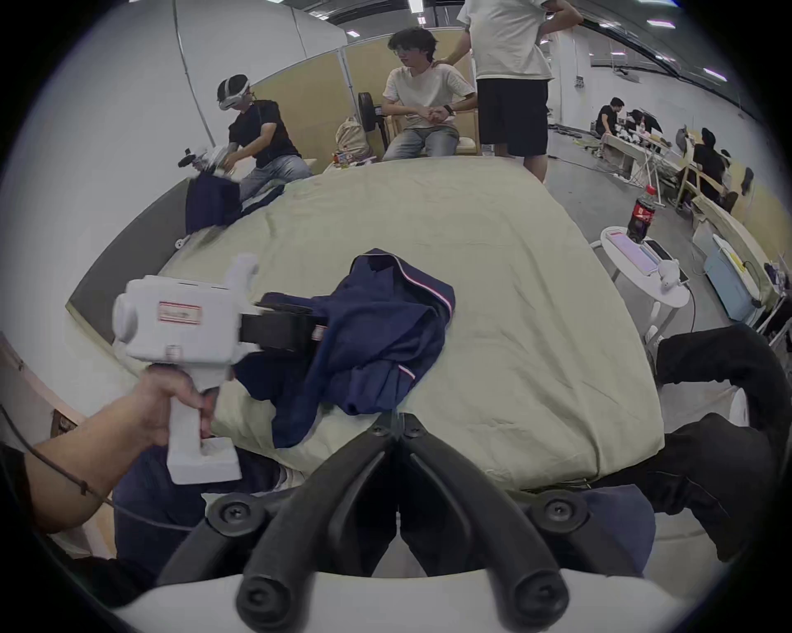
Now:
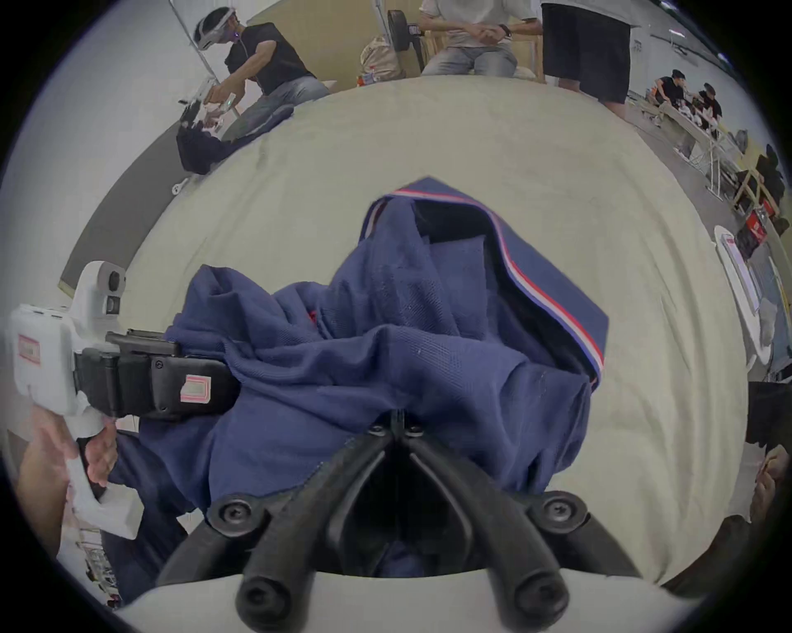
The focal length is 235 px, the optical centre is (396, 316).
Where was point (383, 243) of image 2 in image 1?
[360, 272]
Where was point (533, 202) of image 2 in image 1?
[434, 251]
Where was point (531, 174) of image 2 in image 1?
[437, 235]
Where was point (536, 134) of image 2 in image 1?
[449, 208]
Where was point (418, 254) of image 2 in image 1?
[373, 274]
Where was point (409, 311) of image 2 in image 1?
[370, 291]
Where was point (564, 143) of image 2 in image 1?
[466, 210]
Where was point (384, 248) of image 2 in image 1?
[361, 273]
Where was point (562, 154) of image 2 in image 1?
[461, 218]
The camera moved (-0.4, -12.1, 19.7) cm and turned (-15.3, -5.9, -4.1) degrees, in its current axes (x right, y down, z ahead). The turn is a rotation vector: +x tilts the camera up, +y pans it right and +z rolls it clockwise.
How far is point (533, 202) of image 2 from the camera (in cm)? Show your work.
Same point in image 1: (434, 251)
Lens distortion: too large to triangulate
Estimated depth ~ 18.6 cm
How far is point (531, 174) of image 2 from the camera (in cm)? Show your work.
Same point in image 1: (437, 235)
Lens distortion: too large to triangulate
Estimated depth ~ 20.3 cm
